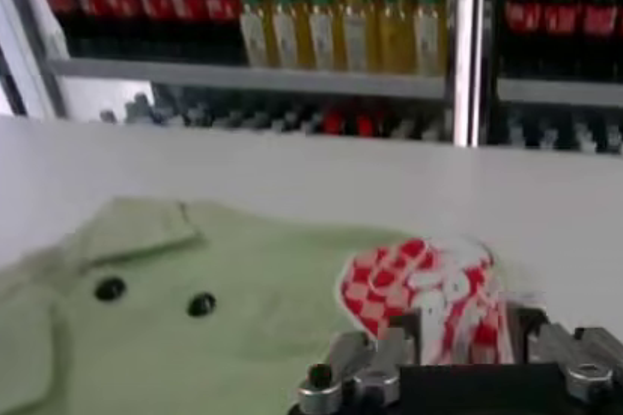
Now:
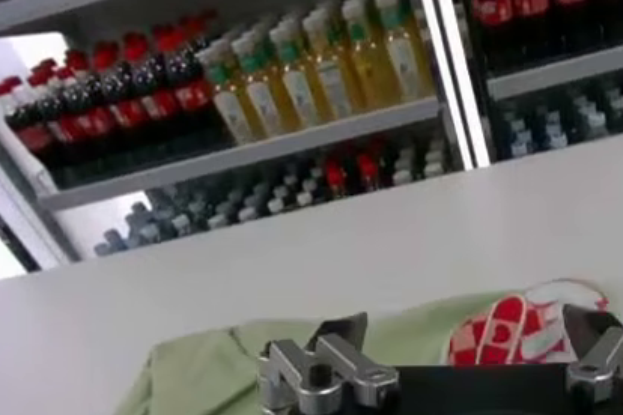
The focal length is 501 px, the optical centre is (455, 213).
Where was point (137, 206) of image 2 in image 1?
[140, 97]
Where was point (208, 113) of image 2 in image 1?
[231, 29]
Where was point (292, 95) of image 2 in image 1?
[314, 37]
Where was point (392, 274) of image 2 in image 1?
[335, 212]
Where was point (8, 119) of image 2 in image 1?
out of view
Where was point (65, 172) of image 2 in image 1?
[81, 42]
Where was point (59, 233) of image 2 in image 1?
[57, 97]
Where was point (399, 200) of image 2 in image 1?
[367, 155]
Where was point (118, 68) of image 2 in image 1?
out of view
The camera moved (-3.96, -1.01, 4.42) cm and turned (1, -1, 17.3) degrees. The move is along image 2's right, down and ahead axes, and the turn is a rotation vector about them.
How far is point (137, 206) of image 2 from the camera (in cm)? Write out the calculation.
Match in image 1: (140, 97)
Lens distortion: small
With the camera's turn undone = (140, 97) rotated by (-1, 1, -17.3) degrees = (134, 203)
Disparity in x = 134 − 137 = -3 px, too small to triangulate
Depth by eye ≈ 128.0 cm
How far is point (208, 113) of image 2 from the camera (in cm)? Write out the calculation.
Match in image 1: (231, 29)
Lens distortion: small
With the camera's turn undone = (231, 29) rotated by (-1, 1, -17.3) degrees = (200, 113)
Disparity in x = 200 − 208 = -8 px, too small to triangulate
Depth by eye ≈ 99.6 cm
